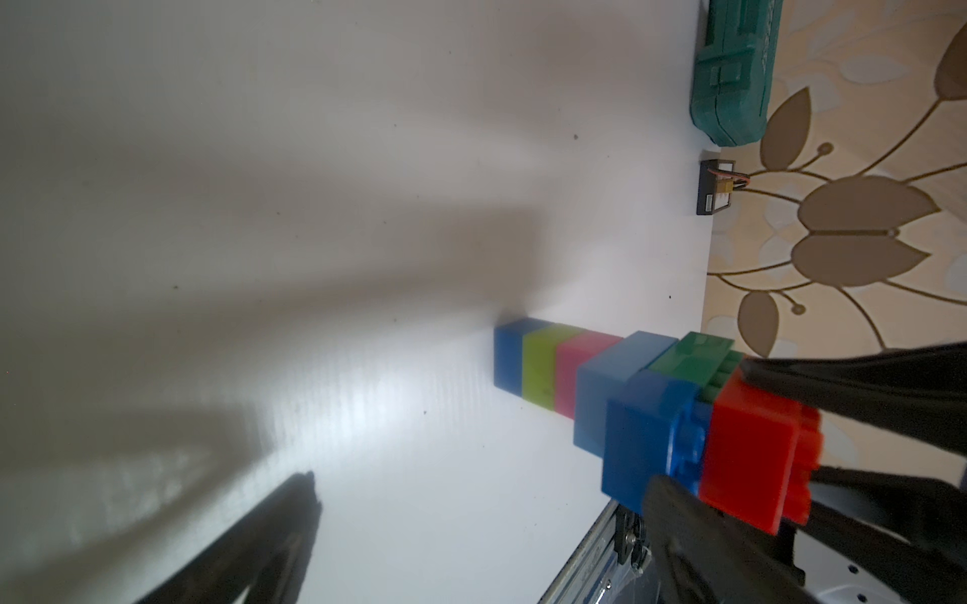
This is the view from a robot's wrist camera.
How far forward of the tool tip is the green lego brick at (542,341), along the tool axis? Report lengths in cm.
Approximately 7.2 cm.
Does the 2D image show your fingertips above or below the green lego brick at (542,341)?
Below.
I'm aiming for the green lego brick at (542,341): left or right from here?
Right!
